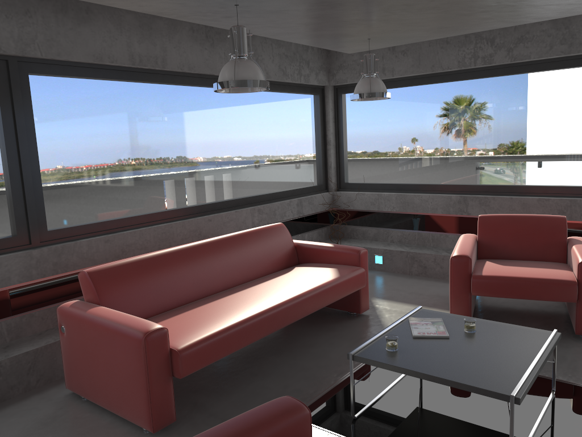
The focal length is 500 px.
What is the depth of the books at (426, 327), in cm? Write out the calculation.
Endpoints: (410, 328), (446, 328)
Real span: about 24.1 cm
Span in the image = 446 - 410 = 36 px
Distance from the camera = focal length * real span / span in the image = 500 * 24.1 / 36 = 334.7 cm
